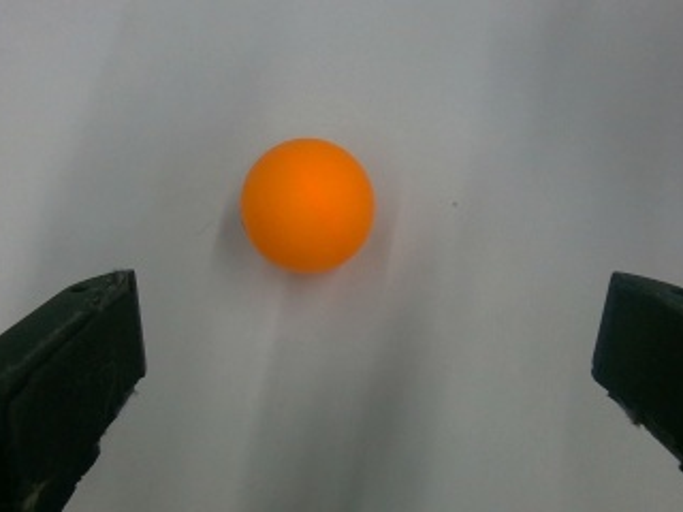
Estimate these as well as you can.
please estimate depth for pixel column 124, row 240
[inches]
around 6 inches
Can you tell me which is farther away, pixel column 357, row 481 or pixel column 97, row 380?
pixel column 357, row 481
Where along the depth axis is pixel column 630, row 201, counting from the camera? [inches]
around 6 inches
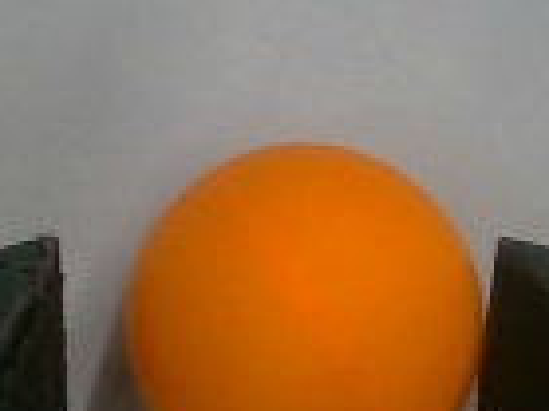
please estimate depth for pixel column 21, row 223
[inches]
around 5 inches
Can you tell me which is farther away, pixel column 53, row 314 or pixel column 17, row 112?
pixel column 17, row 112
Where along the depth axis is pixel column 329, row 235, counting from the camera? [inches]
around 3 inches
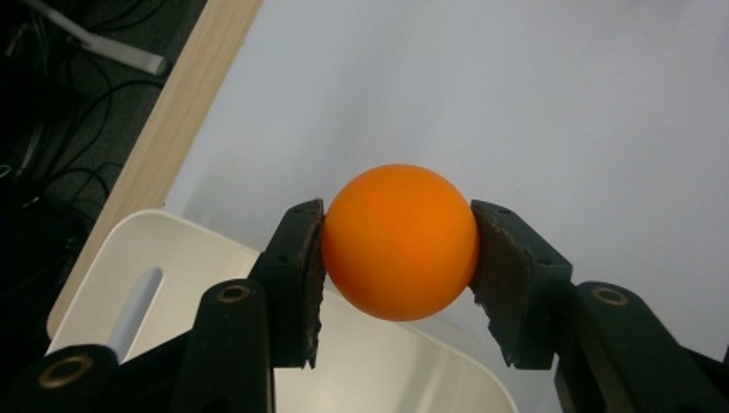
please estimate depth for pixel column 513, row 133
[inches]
around 13 inches
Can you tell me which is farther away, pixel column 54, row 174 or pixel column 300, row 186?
pixel column 54, row 174
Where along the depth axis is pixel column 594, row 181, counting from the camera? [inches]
around 12 inches
